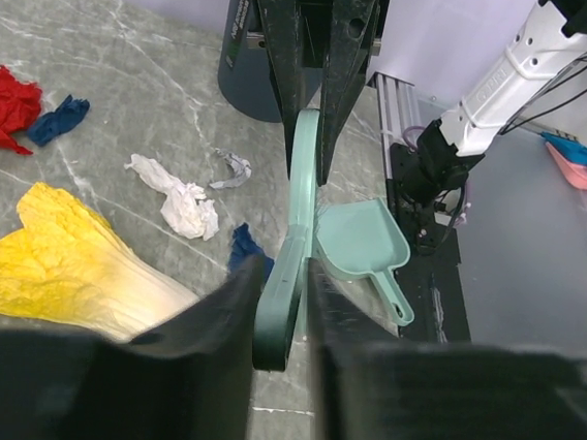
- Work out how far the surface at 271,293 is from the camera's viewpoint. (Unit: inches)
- It's roughly 4.7 in from the lens.
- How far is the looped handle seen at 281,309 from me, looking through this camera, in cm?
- Roughly 11.2 cm.
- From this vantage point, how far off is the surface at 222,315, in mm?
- About 88 mm.
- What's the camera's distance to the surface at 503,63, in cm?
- That's 44.9 cm.
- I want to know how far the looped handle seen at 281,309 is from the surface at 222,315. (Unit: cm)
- About 2.7 cm, straight-line.
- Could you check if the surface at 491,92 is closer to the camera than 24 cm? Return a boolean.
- False
